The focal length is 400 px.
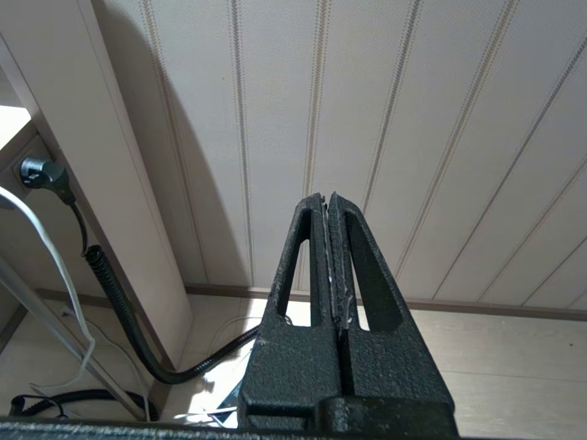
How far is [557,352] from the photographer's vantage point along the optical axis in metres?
1.023

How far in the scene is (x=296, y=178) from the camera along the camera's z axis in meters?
0.778

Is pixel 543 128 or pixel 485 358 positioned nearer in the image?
pixel 543 128

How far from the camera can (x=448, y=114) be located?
62.8 centimetres

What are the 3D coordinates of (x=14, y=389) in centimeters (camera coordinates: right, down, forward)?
(-68.4, 41.5, 93.9)

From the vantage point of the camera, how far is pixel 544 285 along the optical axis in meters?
0.978

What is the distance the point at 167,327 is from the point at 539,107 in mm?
827

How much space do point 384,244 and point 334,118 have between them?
0.366m

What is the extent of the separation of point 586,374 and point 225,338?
934 mm

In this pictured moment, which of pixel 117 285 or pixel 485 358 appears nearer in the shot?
pixel 117 285

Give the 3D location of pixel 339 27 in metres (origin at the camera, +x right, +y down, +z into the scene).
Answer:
(0.062, -0.265, 0.539)

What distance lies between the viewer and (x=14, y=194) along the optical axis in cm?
39.8

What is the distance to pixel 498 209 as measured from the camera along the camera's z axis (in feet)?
2.562

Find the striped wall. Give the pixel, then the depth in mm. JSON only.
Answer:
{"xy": [448, 123], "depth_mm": 640}

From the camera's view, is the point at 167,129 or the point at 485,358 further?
the point at 485,358

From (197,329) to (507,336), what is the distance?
2.742 ft

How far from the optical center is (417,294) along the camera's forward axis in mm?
1061

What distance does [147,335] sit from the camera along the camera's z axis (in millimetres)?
830
